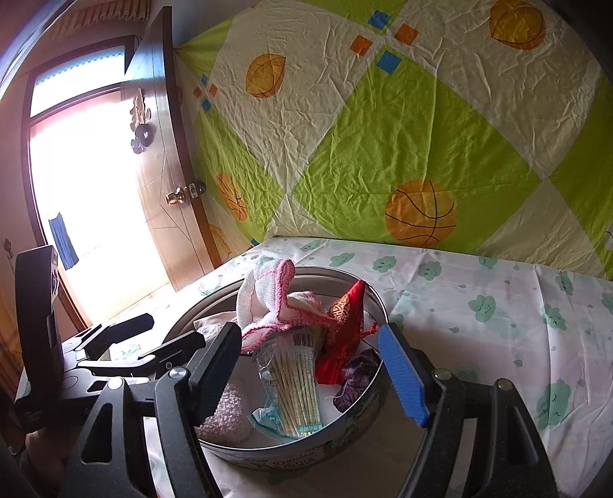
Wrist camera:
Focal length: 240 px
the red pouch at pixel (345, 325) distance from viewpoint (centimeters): 23.2
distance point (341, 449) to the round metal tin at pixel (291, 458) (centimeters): 5.0
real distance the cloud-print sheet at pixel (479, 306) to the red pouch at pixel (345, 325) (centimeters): 20.7
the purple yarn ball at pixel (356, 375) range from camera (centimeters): 16.5
